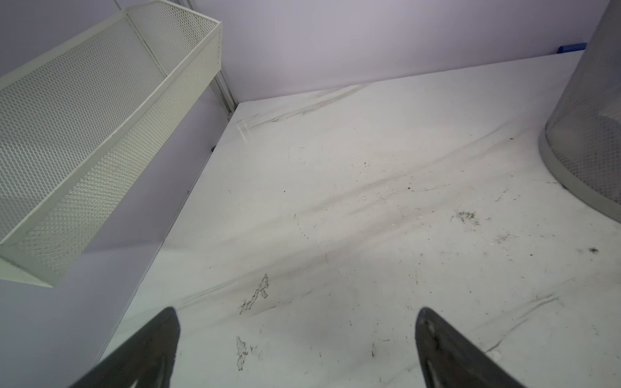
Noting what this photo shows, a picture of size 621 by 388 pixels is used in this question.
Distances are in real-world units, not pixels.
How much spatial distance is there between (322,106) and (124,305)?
17.52 inches

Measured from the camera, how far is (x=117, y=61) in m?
0.287

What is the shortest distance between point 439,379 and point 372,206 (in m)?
0.229

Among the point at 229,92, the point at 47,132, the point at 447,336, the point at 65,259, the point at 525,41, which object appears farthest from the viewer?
the point at 229,92

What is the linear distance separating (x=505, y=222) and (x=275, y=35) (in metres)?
0.488

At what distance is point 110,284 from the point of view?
31.0cm

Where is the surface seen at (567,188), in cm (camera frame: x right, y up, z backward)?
(27.7, 0.6, -26.8)

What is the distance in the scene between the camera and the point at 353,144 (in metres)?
0.387

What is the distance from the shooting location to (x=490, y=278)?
0.760ft

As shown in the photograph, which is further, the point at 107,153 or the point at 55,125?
the point at 55,125

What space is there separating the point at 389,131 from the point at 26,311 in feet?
1.643

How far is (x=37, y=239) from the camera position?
0.461 feet

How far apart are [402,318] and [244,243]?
0.665 ft

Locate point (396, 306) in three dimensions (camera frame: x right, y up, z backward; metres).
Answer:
(0.083, -0.102, -0.234)

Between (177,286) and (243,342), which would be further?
(177,286)

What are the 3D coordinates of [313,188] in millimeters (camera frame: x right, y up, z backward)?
(3, 8, -348)

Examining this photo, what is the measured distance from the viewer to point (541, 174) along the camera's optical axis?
0.285m

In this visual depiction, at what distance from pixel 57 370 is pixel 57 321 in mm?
50

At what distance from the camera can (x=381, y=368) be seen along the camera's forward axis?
0.686 feet

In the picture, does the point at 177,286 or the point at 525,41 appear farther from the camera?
the point at 525,41

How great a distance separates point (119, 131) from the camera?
0.180 m

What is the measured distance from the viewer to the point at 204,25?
0.308m

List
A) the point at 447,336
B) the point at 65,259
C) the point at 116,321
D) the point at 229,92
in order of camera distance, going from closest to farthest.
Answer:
the point at 447,336 → the point at 65,259 → the point at 116,321 → the point at 229,92
